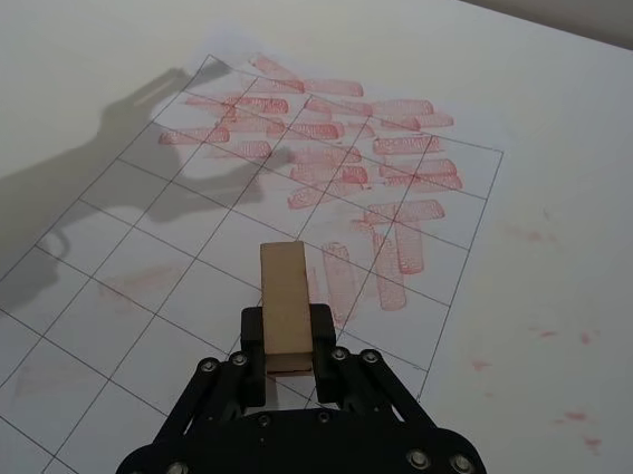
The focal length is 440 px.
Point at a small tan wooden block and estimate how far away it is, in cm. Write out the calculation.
Location: (284, 283)
Opposite edges: (283, 242), (289, 371)
Span in pixels = √((289 - 283)² + (371 - 242)²) = 129 px
Physical span ≈ 4.9 cm
Depth = focal length · physical span / span in pixels = 440 · 4.9 / 129 = 16.7 cm
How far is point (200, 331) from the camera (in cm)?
20.2
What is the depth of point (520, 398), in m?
0.18
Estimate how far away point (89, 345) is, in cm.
20.0
